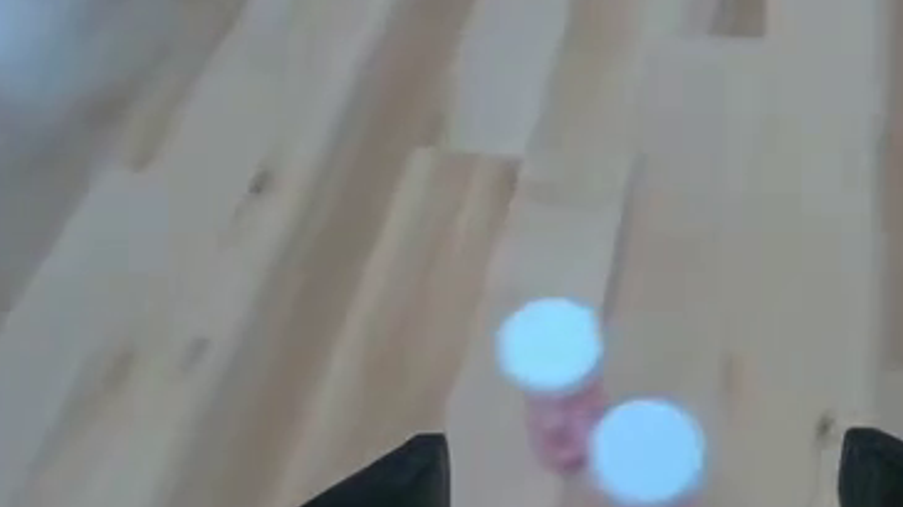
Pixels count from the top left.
Where does the small bottle at (550, 335) sit, left or right, with respect to the gripper? left
What lateral correction lines the TCP up with the white cap at (649, 443)? right 0.3 in
Give me the range from the camera to the small bottle at (550, 335). approx. 8.0 in
